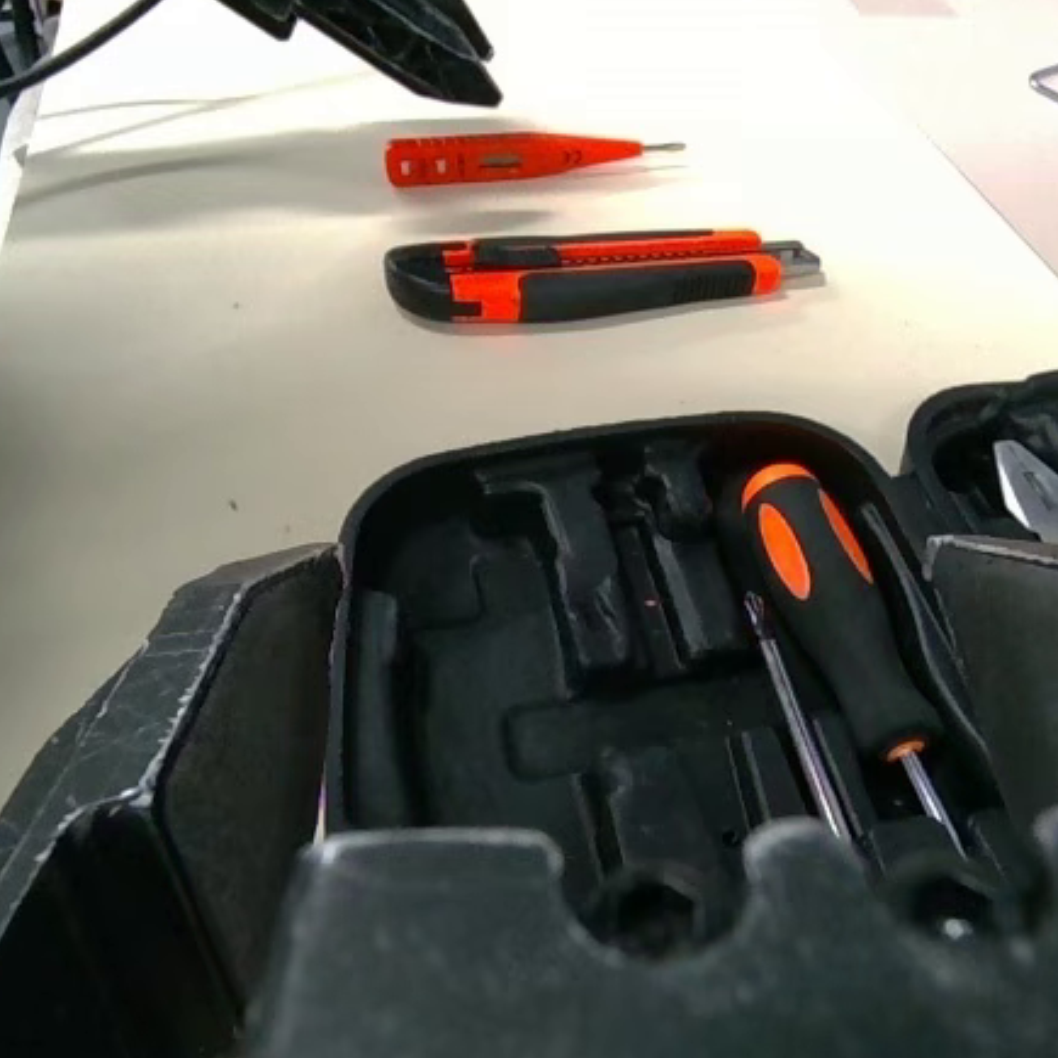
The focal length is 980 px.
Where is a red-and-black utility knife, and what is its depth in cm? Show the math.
Location: (502, 278)
Edges: (388, 285), (818, 267)
Span in pixels = √((818 − 388)² + (285 − 267)²) = 430 px
Actual span ≈ 15.1 cm
Depth = focal length × actual span / span in pixels = 980 × 15.1 / 430 = 34.4 cm
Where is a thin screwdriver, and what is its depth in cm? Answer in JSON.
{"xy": [436, 161], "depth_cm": 37.4}
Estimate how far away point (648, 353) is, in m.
0.320
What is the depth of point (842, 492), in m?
0.248
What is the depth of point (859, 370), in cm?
31.8
